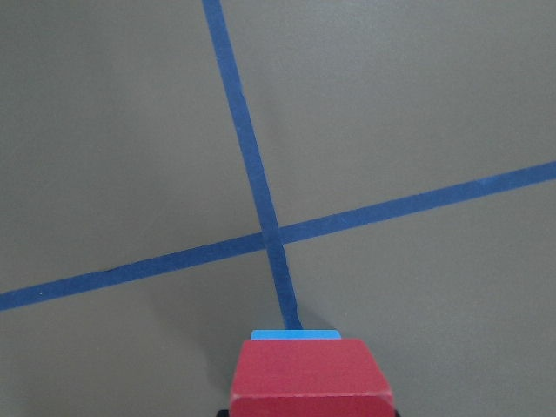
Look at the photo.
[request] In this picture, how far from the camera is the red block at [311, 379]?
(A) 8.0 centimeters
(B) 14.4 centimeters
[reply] B
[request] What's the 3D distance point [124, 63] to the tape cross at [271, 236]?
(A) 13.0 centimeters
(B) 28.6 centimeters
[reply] A
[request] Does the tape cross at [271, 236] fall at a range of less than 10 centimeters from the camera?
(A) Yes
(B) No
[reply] B
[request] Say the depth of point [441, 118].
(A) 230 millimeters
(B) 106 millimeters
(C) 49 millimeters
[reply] A
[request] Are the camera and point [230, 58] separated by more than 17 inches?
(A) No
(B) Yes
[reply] A
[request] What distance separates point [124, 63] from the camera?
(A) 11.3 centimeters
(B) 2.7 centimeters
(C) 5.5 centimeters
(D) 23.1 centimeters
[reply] D
